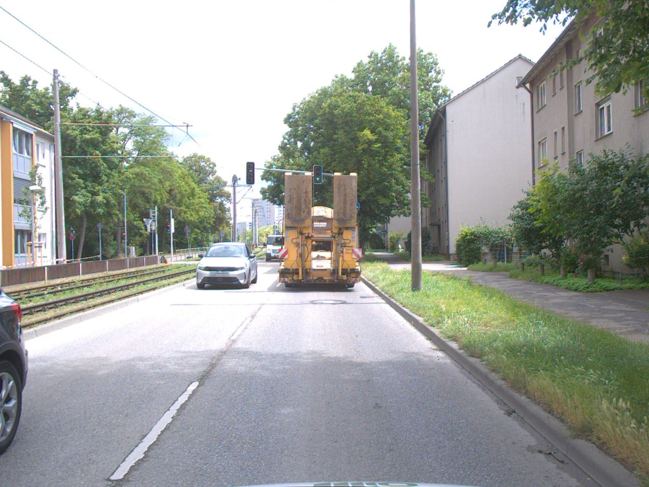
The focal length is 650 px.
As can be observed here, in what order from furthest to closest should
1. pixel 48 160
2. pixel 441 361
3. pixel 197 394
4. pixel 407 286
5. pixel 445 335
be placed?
pixel 48 160 > pixel 407 286 > pixel 445 335 > pixel 441 361 > pixel 197 394

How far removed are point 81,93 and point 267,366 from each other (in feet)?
138

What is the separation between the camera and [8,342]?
4.68m

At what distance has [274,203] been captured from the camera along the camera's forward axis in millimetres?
50081

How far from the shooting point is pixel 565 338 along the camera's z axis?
8050 mm

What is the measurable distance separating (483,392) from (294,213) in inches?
525

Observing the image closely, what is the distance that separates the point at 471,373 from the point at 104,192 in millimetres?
40225

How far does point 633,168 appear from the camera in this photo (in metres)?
5.28

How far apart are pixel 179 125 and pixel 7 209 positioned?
998cm

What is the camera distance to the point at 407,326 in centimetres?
1181

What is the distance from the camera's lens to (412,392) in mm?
6668

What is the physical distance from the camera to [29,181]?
36.8 m

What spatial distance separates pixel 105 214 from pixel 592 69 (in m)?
41.7

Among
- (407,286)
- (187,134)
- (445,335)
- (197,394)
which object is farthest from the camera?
(187,134)

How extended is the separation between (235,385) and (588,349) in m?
3.94

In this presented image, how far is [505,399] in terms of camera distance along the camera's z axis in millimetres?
6449

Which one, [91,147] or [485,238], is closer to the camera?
[485,238]

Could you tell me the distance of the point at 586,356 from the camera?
708cm

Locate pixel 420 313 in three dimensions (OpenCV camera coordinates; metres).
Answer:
(1.85, 1.28, 12.61)

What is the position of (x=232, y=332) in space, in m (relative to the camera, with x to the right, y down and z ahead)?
(-1.56, 1.43, 11.08)

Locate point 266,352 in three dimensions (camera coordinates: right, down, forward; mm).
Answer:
(-799, 1424, 9043)

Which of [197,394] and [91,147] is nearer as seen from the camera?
[197,394]

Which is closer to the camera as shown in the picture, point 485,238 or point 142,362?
point 142,362
